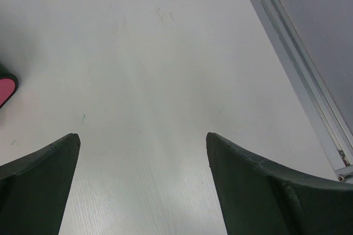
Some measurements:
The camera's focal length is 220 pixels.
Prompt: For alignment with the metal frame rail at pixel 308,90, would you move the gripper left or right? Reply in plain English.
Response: In the photo, the metal frame rail at pixel 308,90 is found to the right of the gripper.

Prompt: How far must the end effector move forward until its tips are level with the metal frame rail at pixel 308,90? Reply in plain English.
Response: The remaining forward travel before the fingers are even with the metal frame rail at pixel 308,90 is 189 millimetres.

